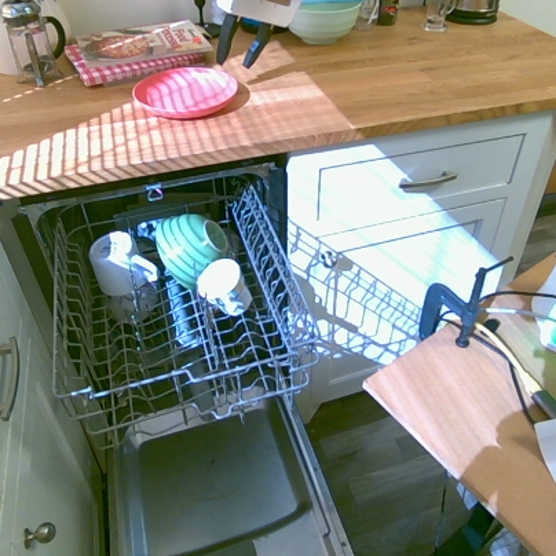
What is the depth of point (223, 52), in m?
1.00
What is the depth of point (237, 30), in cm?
98.2
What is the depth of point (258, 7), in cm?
97.5
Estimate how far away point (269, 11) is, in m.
1.00
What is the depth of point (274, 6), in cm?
100.8
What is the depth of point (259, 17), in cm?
99.5
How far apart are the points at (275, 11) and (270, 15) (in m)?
0.01
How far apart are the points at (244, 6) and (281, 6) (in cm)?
10.7
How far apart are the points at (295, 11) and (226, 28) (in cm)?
16.3
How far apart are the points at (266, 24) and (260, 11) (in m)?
0.06
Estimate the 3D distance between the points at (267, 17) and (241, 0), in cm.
9.1
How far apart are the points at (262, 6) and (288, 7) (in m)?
0.08
